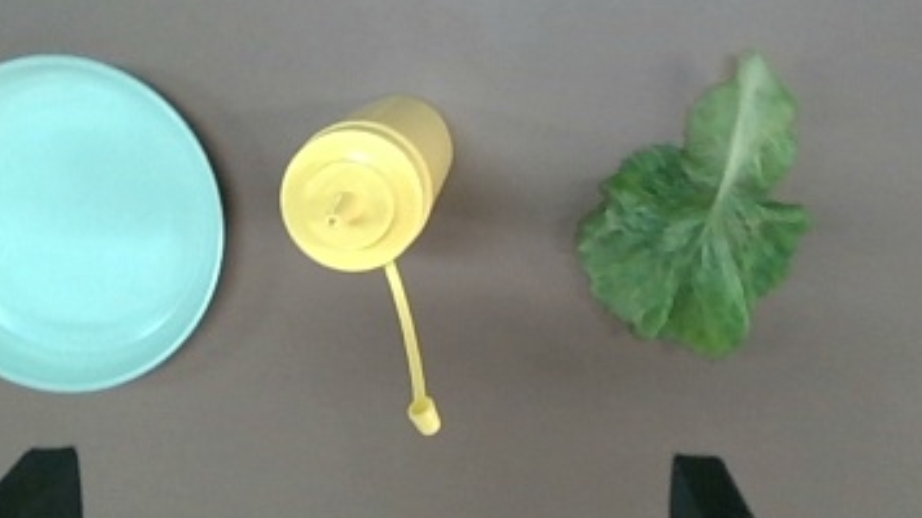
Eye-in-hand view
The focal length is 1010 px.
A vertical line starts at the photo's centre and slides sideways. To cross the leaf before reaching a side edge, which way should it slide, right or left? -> right
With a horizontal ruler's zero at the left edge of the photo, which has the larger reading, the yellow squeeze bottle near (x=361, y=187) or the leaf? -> the leaf
